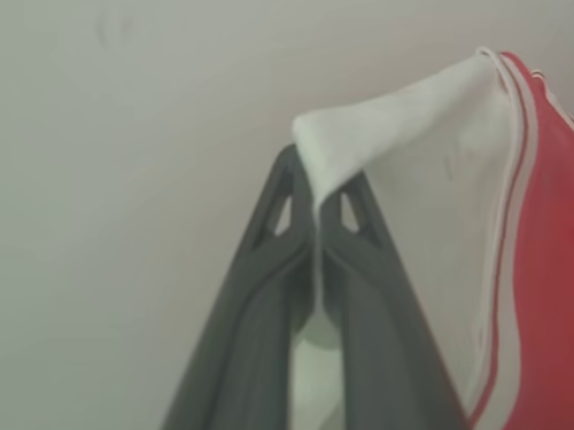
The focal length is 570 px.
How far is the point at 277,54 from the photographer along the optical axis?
0.30m

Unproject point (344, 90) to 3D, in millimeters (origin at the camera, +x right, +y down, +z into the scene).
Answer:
(34, -73, 319)

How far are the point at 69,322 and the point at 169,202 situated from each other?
10.4cm

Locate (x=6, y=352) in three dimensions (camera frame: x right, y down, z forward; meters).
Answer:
(-0.171, 0.083, 0.376)

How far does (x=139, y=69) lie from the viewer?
0.950 feet

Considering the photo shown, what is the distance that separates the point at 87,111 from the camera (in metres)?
0.30

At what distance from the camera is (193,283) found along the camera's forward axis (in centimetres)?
37.5

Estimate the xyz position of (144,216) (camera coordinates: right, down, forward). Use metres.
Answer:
(-0.082, 0.000, 0.340)

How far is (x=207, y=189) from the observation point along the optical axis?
13.30 inches

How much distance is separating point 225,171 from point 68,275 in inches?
4.41

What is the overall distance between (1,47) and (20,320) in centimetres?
17.2

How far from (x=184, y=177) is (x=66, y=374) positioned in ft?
0.54

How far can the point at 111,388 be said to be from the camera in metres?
0.41

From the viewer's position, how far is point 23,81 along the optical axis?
0.28 m

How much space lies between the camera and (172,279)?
0.37m

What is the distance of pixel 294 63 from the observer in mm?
304
